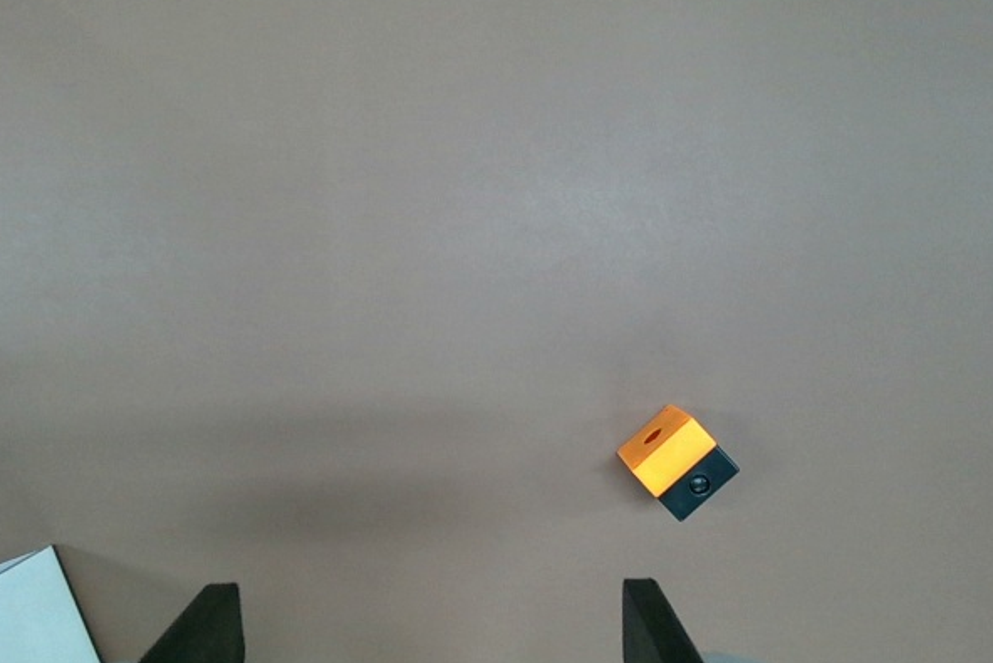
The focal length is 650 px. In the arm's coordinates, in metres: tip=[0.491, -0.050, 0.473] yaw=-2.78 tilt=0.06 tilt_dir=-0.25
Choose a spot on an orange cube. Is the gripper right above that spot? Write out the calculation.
Orange cube: pixel (675, 460)
Spot straight below the gripper: (483, 374)
Gap right in the image ≈ 0.168 m
Gap up in the image ≈ -0.069 m
Image right, in the arm's axes = (cos(yaw), sin(yaw)) = (cos(-2.78), sin(-2.78)) = (-0.935, -0.354)
Image up, in the arm's axes = (-sin(yaw), cos(yaw)) = (0.354, -0.935)
Move = gap right × image right + gap up × image up = 0.168 × (-0.935, -0.354) + (-0.069) × (0.354, -0.935) = (-0.182, 0.005) m
Goal = tip + move = (0.491, -0.050) + (-0.182, 0.005) = (0.309, -0.045) m
Length of the move = √((-0.182)² + 0.005²) = 0.182 m
Lined up (within 0.02 m)? 0.182 ≥ 0.02, so no
